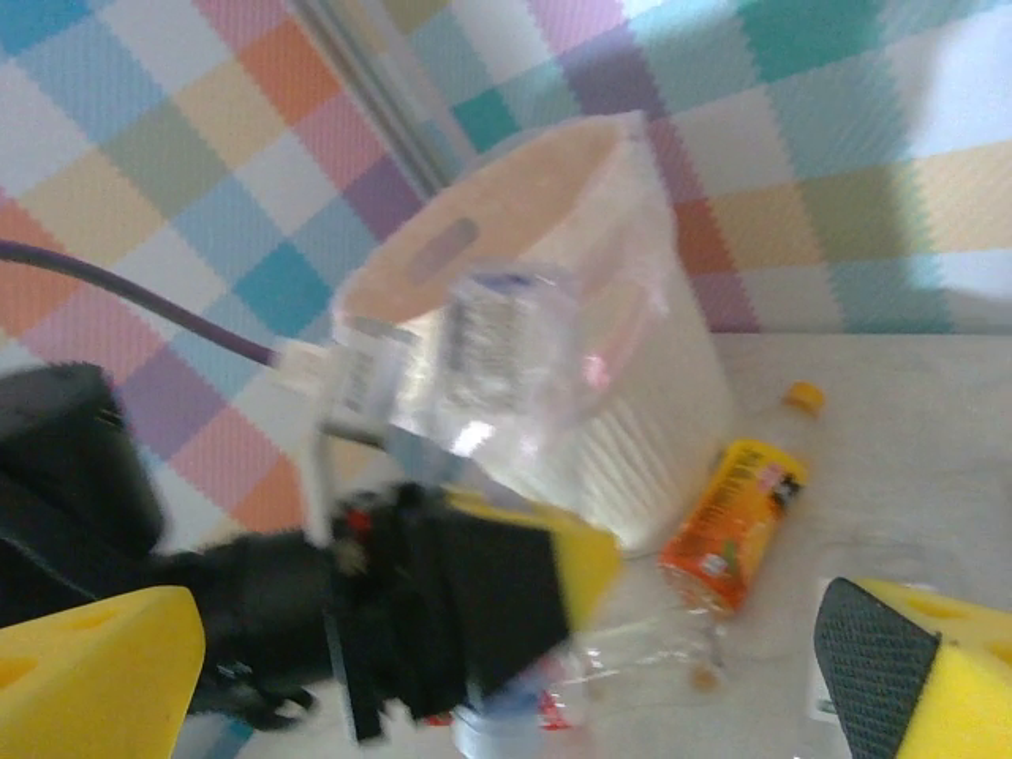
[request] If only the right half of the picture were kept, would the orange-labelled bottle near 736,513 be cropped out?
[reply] no
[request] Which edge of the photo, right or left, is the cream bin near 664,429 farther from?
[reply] left
